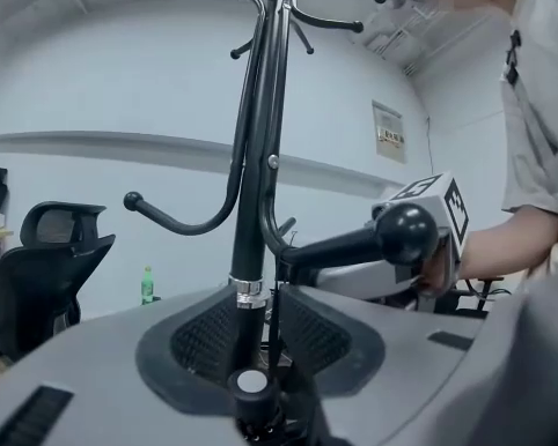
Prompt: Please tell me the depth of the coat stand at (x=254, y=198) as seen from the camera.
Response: 0.15 meters

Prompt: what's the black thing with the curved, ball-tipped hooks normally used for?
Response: Hanging coats, hats and bags

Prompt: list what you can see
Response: Coat stand, office chair, green bottle, person's arm, white device with black-and-white markers, wall

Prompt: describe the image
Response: A wide-angle view of a room with pale walls, with a black hooked stand up close, a mesh-backed chair on the left and a person holding a marker-covered white device on the right.

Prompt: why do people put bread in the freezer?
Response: To keep it from going stale or mouldy

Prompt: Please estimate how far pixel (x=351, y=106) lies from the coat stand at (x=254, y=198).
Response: 1.57 meters

